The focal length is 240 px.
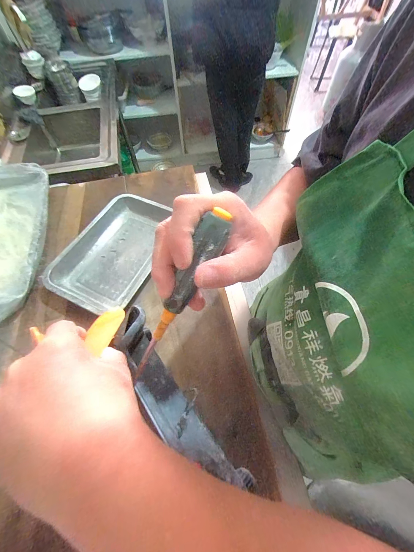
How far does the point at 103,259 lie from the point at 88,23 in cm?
149.4

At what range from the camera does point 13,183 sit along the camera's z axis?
67.6 centimetres

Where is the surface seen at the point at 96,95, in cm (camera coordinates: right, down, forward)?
(-64.3, -104.7, 136.7)

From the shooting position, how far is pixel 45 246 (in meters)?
0.575

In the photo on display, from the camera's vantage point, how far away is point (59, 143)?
121.1cm

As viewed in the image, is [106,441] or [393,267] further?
[393,267]

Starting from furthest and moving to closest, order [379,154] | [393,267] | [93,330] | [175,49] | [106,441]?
[175,49] → [93,330] → [379,154] → [393,267] → [106,441]

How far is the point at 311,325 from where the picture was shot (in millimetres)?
237

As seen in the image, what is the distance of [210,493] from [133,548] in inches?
1.59

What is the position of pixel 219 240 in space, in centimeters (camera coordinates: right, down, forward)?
(0.9, -2.4, 16.0)

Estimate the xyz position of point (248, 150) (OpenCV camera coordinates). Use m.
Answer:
(0.319, -0.960, 1.804)

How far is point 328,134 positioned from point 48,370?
337 millimetres

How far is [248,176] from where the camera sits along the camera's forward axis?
1940mm

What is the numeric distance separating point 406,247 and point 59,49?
6.368 ft

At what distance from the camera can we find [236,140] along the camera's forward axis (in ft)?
5.566

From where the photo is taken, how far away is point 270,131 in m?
1.913

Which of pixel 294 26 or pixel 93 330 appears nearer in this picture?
pixel 93 330

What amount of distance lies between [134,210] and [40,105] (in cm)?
110.5

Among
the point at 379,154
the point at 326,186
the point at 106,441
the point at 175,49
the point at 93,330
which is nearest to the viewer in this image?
the point at 106,441

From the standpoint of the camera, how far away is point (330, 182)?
206 mm

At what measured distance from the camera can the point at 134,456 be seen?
12.2 cm

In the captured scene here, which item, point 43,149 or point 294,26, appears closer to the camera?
point 43,149

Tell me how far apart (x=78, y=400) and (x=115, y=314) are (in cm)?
13.5
